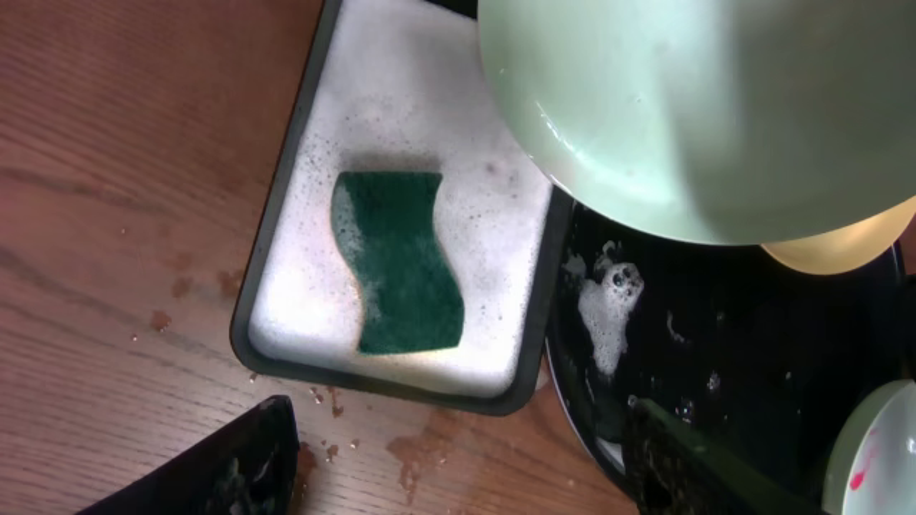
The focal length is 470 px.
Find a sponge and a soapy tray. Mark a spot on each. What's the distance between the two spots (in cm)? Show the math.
Sponge: pixel (402, 258), depth ≈ 29.1 cm
Soapy tray: pixel (384, 389), depth ≈ 29.3 cm
Offset in the image plane ≈ 8.4 cm
Depth offset = 29.3 - 29.1 = 0.2 cm
Straight-line distance = sqrt(offset in the image plane^2 + depth offset^2) = sqrt(8.4^2 + 0.2^2) = 8.4 cm
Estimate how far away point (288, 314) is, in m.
0.288
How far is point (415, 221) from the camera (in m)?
0.295
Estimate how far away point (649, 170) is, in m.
0.225
